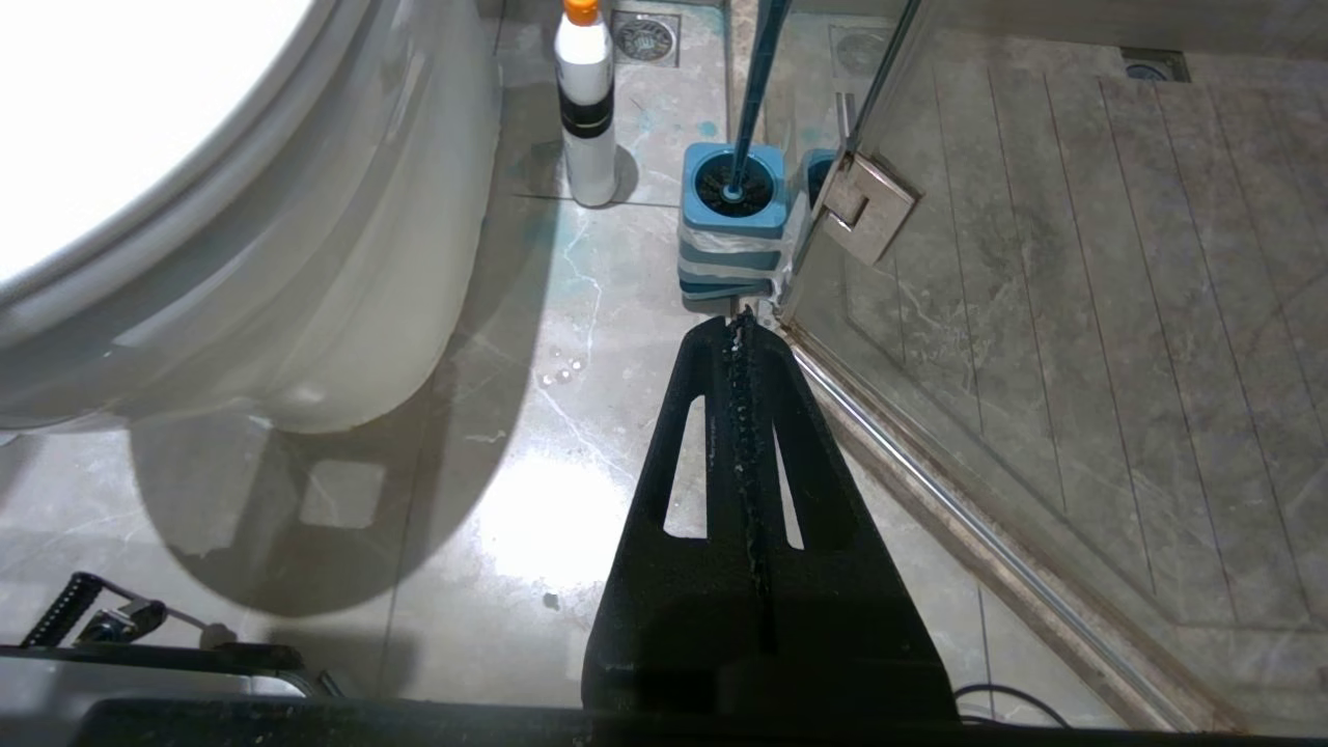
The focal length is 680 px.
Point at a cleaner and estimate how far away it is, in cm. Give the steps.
Position in the image: (585, 105)
Edge pixels: (559, 104), (614, 101)
Size in the image = √((614 - 559)² + (104 - 101)²) = 55 px
Real size ≈ 5.6 cm
Distance from the camera = focal length × real size / size in the image = 680 × 5.6 / 55 = 69.2 cm
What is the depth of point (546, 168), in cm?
85.2
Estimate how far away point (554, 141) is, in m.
0.868
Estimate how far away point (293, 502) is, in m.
0.683
